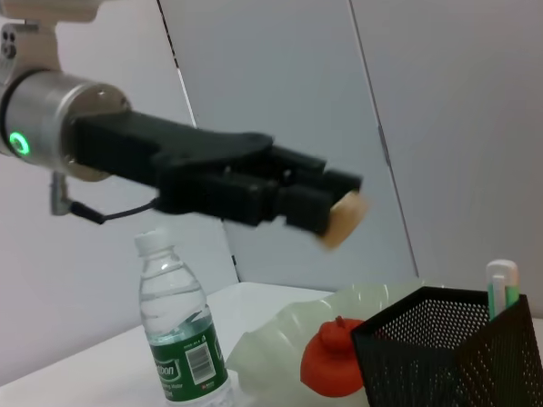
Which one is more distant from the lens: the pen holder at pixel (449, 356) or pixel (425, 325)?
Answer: Pixel (425, 325).
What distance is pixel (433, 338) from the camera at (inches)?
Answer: About 14.1 in.
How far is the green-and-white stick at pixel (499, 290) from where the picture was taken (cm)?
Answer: About 30.0 cm.
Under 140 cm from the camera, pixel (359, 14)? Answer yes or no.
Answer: Yes.
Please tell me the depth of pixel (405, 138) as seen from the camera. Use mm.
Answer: About 596 mm.
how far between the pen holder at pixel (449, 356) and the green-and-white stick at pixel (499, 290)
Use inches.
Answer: About 2.3 in.
